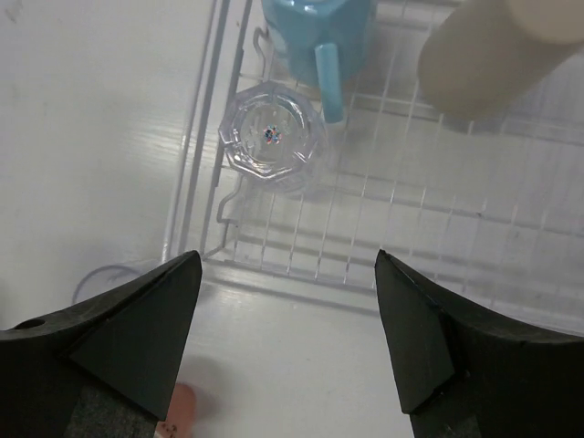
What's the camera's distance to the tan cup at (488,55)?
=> It's 8.4 inches away.
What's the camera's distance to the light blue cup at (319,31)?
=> It's 8.0 inches away.
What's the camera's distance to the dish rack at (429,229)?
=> It's 13.9 inches away.
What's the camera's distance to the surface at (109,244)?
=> It's 15.0 inches away.
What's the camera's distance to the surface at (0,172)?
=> It's 15.1 inches away.
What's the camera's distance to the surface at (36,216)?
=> It's 15.2 inches away.
